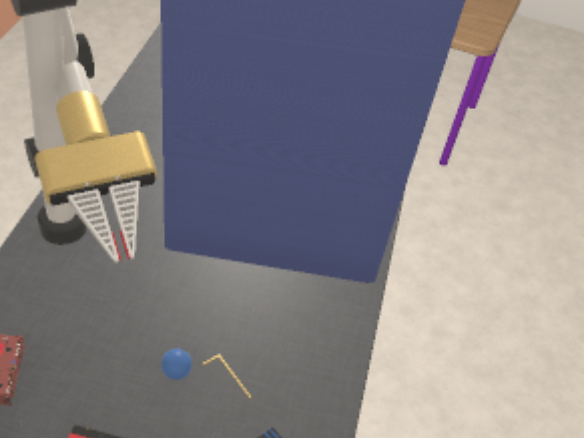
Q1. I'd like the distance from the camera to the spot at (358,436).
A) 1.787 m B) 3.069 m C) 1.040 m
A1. A

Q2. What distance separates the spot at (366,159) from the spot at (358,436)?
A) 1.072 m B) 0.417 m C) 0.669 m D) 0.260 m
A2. A

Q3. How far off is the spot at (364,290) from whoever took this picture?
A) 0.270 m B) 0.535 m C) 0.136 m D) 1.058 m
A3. D

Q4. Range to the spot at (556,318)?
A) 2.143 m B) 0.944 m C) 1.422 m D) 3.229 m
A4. A

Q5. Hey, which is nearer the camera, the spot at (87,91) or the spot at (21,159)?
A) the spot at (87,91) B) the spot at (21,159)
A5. A

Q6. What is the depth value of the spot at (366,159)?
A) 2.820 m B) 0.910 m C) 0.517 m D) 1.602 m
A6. B

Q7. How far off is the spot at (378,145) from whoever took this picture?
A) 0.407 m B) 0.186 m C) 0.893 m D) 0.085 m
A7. C

